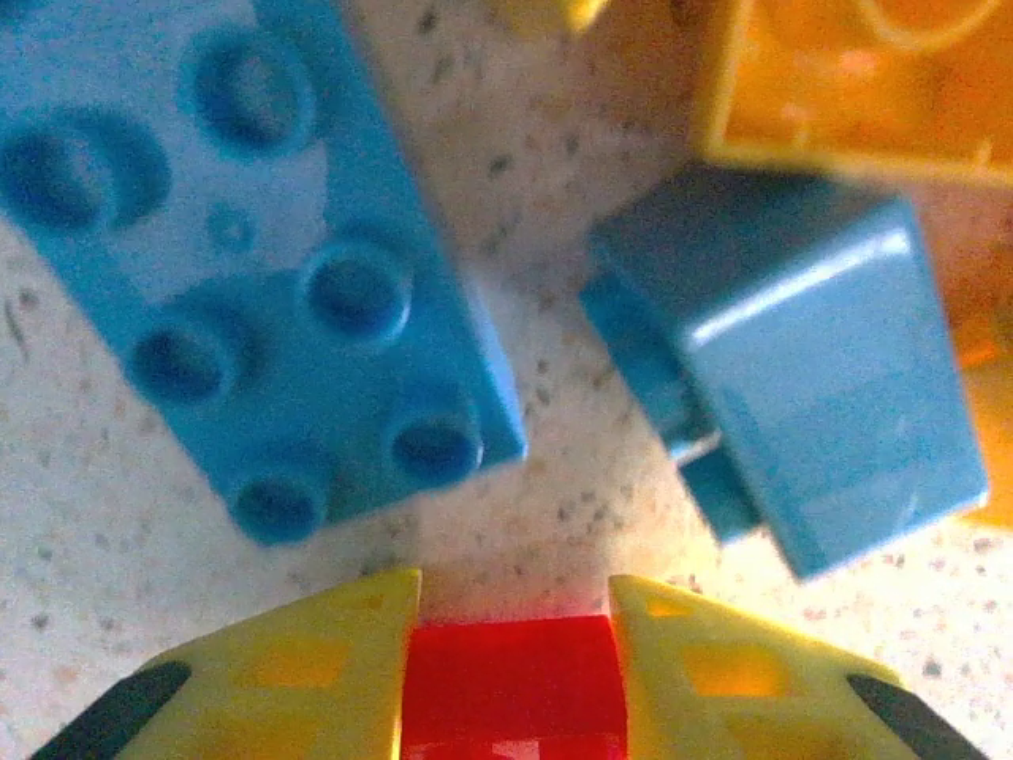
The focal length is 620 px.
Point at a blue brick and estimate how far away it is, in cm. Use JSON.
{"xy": [206, 173], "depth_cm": 4.8}
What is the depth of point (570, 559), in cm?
9.6
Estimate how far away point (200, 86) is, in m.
0.04
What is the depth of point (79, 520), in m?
0.09
